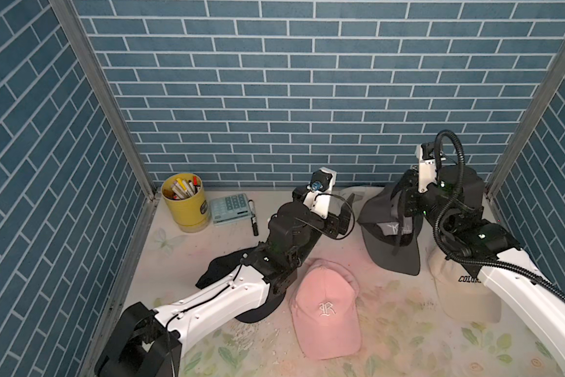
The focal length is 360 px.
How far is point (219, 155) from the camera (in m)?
1.17
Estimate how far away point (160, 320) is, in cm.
46.4
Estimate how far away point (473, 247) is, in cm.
53.9
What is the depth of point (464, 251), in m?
0.55
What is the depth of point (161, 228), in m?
1.13
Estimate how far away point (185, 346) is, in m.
0.47
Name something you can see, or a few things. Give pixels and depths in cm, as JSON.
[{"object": "yellow pen holder cup", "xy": [186, 201], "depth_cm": 100.3}]
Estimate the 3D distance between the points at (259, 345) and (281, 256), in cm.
36.9
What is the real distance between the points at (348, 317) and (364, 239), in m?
0.20
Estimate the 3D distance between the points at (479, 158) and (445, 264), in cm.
42.3
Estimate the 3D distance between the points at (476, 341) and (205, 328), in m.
0.71
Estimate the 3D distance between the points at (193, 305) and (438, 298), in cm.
71.2
